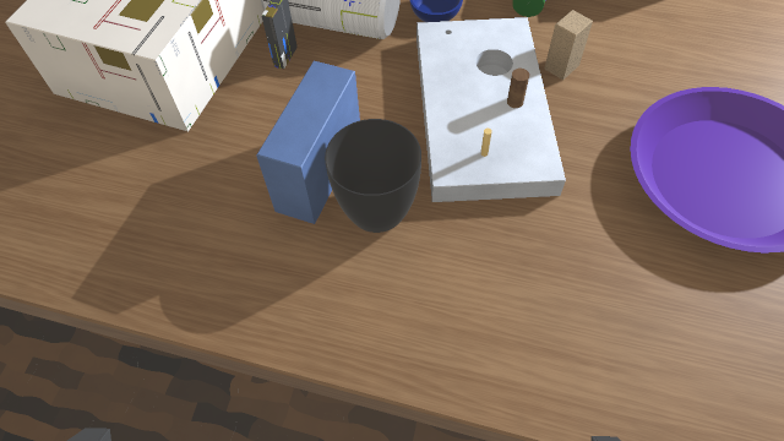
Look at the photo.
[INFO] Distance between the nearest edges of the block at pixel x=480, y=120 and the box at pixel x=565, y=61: 1 centimetre
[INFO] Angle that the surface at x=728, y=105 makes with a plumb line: 46 degrees
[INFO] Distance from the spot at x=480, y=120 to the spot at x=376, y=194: 11 centimetres
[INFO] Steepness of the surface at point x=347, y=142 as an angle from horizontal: 87 degrees
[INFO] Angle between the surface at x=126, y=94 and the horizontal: 90 degrees
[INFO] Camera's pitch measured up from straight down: 32 degrees
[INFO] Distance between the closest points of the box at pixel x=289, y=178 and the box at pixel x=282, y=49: 8 centimetres
